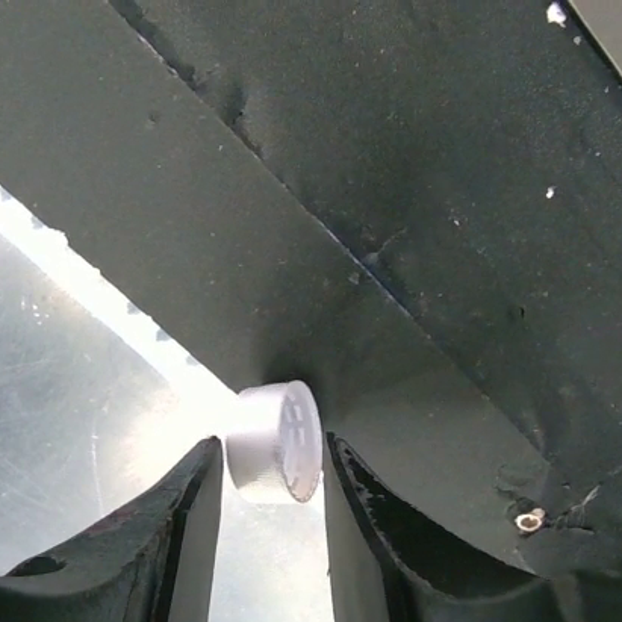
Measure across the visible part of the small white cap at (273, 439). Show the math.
Physical size ~ 2.9 cm
Edges: (273, 385), (273, 503)
Size in the image = 503 - 385 = 118 px
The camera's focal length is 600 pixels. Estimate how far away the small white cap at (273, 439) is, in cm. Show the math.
Distance = focal length * physical size / size in the image = 600 * 2.9 / 118 = 14.7 cm
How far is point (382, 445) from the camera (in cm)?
16.6
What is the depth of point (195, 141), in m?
0.131
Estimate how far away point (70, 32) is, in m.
0.124
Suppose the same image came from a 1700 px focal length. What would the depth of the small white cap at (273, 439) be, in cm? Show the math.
Distance = focal length * physical size / size in the image = 1700 * 2.9 / 118 = 41.8 cm
